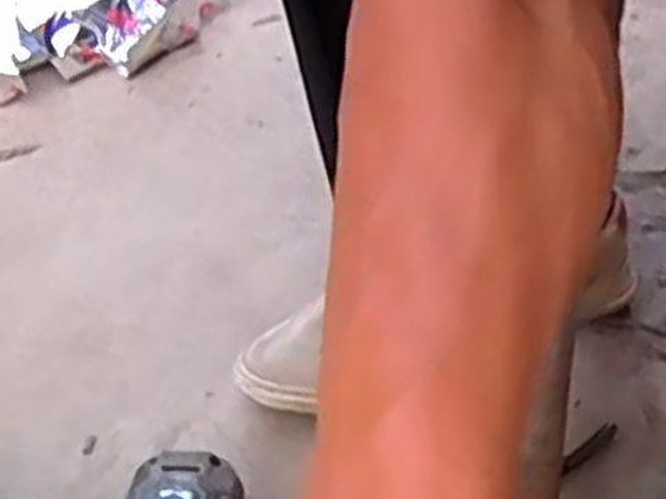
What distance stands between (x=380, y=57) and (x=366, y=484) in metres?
0.140

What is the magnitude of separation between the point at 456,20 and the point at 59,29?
26.41 inches

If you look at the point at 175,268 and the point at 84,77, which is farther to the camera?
the point at 84,77

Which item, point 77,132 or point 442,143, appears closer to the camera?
point 442,143

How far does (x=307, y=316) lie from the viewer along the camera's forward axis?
1.962ft

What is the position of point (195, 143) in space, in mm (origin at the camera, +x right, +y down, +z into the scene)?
(-117, -88, 831)

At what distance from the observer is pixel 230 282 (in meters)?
0.698

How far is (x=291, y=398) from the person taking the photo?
0.548m

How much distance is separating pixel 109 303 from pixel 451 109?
1.512 ft

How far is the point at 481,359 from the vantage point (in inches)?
9.71

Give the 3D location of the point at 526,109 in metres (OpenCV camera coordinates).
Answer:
(0.055, -0.040, 0.288)

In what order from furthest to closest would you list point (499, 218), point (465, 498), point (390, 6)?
point (390, 6), point (499, 218), point (465, 498)

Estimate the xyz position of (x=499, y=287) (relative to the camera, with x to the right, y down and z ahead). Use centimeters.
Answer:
(4.4, 1.0, 25.9)

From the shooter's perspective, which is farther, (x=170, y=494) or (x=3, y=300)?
(x=3, y=300)

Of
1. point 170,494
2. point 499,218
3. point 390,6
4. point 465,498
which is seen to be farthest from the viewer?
point 170,494

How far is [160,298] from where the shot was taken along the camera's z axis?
2.279 ft

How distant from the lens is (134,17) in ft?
2.993

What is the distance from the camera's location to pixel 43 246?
2.447ft

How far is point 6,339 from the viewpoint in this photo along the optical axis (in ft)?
2.176

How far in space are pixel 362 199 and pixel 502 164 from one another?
0.042m

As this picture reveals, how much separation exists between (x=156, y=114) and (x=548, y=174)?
625mm

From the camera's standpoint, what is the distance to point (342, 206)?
30.1 cm

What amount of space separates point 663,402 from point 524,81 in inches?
14.17
